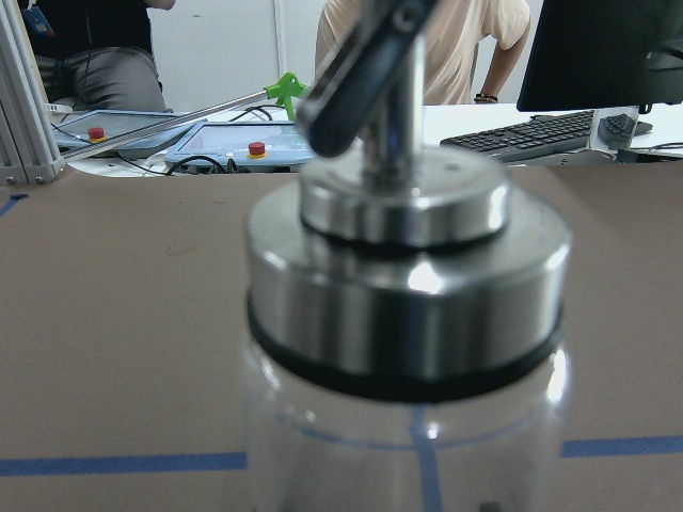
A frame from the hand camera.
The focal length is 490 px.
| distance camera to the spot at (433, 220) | 244 millimetres |
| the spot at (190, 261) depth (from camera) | 425 millimetres |
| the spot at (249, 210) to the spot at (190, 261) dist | 105 millimetres |
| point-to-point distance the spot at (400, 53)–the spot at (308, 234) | 105 millimetres |
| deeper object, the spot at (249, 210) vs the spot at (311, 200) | the spot at (249, 210) |
